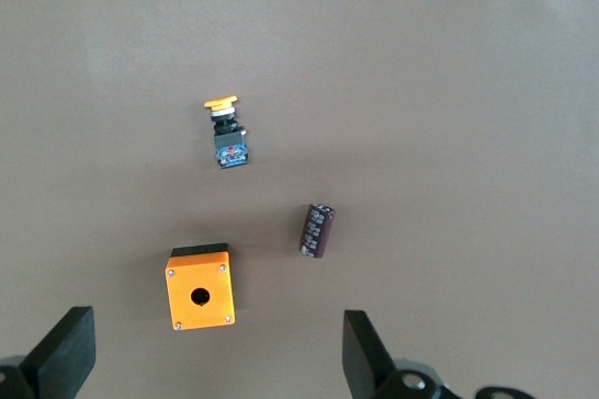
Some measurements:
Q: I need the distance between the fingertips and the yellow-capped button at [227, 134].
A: 338 mm.
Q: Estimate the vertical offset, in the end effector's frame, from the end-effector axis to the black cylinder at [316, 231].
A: Down: 61 mm.
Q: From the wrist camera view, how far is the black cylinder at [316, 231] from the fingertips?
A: 364 mm.
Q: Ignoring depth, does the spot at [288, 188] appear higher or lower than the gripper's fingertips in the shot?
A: Higher.
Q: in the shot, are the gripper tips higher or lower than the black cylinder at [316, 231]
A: Lower.
